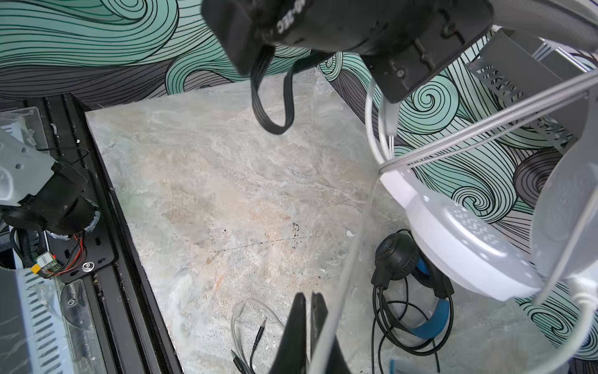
From where the picture was taken, the point at (479, 72) is about 37.5 cm away.
The z-distance from the camera to the point at (266, 165) is 55.9 cm.
From the viewpoint of this photo, the point at (412, 205) is 19.2 cm away.
In this image, the depth of the point at (354, 223) is roughly 55.2 cm.
